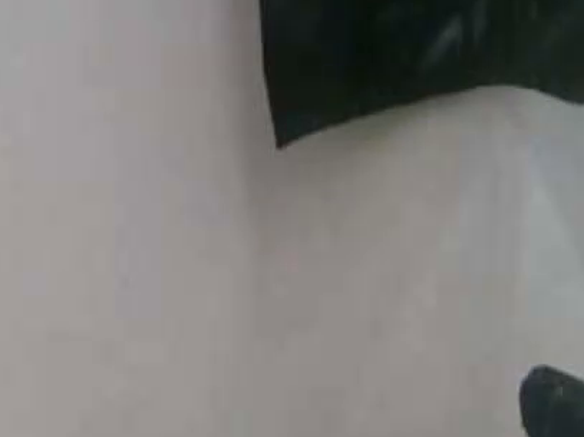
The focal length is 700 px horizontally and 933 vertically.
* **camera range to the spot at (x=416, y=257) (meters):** 0.590
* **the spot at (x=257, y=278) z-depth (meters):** 0.557
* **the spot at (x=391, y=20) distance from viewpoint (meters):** 0.529
